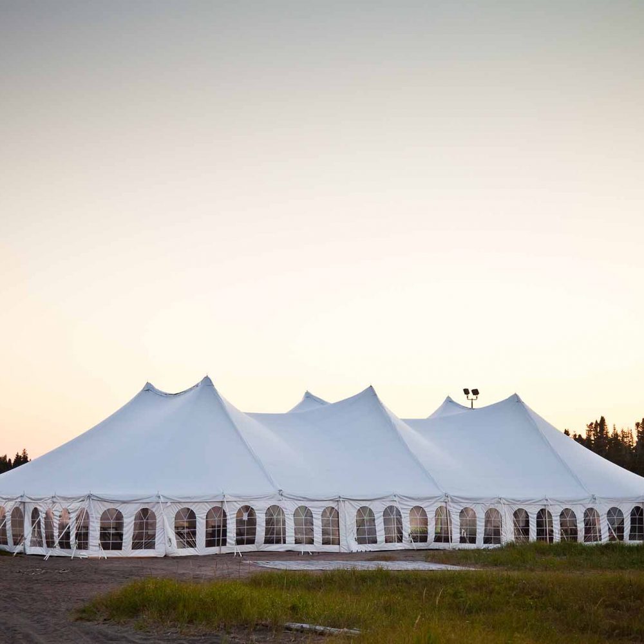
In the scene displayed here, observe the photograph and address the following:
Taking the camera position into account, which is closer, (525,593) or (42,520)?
(525,593)

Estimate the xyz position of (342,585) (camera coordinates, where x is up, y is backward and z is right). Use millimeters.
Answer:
(-4618, -14484, 355)

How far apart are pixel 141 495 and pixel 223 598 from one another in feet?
38.1

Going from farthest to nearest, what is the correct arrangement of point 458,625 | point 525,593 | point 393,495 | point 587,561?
point 393,495 → point 587,561 → point 525,593 → point 458,625

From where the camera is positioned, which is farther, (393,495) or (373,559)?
(393,495)

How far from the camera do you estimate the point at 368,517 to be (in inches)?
1030

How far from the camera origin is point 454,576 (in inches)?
599

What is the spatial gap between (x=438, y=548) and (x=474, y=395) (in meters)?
17.7

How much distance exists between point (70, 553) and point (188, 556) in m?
3.13

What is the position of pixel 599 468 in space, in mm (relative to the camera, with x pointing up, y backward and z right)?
(-5413, -30562, 10268)

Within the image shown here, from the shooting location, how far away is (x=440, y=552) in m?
25.0

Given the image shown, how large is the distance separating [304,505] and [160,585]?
42.5ft

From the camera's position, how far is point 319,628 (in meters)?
10.1

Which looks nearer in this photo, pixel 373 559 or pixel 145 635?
pixel 145 635

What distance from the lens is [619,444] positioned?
225 feet

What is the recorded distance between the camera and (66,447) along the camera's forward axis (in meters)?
26.4

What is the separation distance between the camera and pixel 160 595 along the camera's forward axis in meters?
11.9

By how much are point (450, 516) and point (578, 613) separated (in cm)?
1535

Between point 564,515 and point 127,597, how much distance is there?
19.7 metres

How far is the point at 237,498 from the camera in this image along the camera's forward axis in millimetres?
23906

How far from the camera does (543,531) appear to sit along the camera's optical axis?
27.9 meters

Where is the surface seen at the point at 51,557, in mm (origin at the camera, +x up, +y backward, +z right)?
(-6265, -22016, -7191)

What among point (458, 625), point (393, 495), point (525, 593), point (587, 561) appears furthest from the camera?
point (393, 495)
